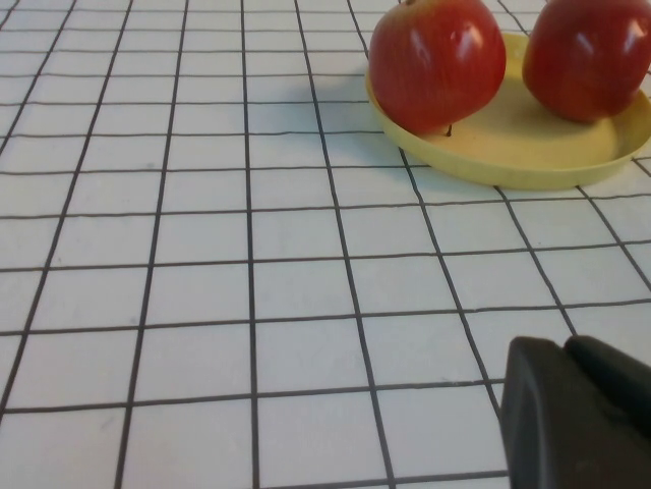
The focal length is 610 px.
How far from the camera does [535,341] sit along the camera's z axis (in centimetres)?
10.9

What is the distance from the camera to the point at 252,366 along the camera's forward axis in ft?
0.840

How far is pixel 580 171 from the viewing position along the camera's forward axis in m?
0.339

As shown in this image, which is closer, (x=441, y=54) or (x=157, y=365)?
(x=157, y=365)

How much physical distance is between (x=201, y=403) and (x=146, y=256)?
3.62 inches

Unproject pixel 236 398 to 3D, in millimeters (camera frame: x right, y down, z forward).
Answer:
(-34, 58, 244)

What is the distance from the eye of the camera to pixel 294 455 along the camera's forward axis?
22.7cm

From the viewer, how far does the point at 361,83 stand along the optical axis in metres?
0.444

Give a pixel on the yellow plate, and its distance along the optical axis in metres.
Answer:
[509, 153], 0.378 metres

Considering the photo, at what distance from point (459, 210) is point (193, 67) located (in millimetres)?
232

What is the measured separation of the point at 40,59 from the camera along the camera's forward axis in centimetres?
44.9

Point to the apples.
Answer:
[437, 63]

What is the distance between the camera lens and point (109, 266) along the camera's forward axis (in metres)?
0.296

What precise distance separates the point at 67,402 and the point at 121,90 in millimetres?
251

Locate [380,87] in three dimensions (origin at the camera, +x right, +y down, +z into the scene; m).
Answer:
(0.035, -0.098, 0.365)

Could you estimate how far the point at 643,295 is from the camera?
0.295m

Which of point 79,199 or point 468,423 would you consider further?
point 79,199

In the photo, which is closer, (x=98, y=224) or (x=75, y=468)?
(x=75, y=468)

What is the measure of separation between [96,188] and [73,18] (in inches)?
9.37
